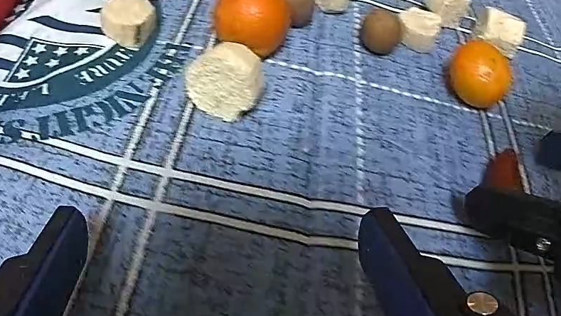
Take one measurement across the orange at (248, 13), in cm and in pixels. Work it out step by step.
Physical span: about 3.4 cm
Edge pixels: (216, 0), (287, 30)
Span in pixels = sqrt((287 - 216)^2 + (30 - 0)^2) = 77 px
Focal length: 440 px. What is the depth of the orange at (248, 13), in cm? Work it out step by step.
Depth = focal length * physical span / span in pixels = 440 * 3.4 / 77 = 19.4 cm
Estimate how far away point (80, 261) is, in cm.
10.3
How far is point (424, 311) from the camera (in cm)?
7.1
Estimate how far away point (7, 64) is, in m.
0.187
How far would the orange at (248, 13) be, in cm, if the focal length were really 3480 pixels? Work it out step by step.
Depth = focal length * physical span / span in pixels = 3480 * 3.4 / 77 = 153.7 cm
